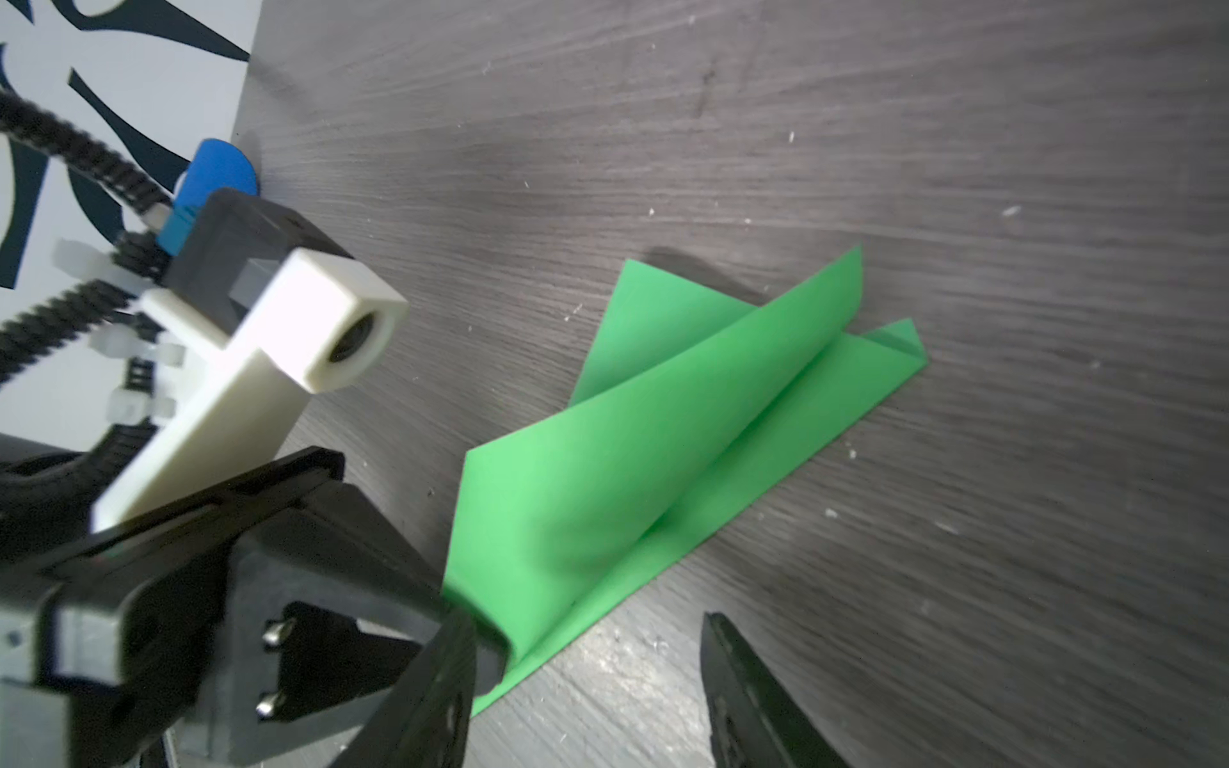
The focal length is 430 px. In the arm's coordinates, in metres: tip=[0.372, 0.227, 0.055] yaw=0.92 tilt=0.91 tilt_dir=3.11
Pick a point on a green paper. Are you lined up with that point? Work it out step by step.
Green paper: at (710, 398)
Going straight down, the gripper lands at: (664, 599)
Offset right in the image ≈ 0.026 m
Offset up in the image ≈ 0.049 m
Image right, in the arm's axes = (cos(yaw), sin(yaw)) = (cos(0.92), sin(0.92)) = (0.606, 0.796)
Image up, in the arm's axes = (-sin(yaw), cos(yaw)) = (-0.796, 0.606)
Move = offset right × image right + offset up × image up = 0.026 × (0.606, 0.796) + 0.049 × (-0.796, 0.606) = (-0.023, 0.050) m
Target = tip + move = (0.372, 0.227) + (-0.023, 0.050) = (0.349, 0.277) m
Length of the move = √((-0.023)² + 0.050²) = 0.055 m
Lined up (within 0.02 m)? 0.055 ≥ 0.02, so no
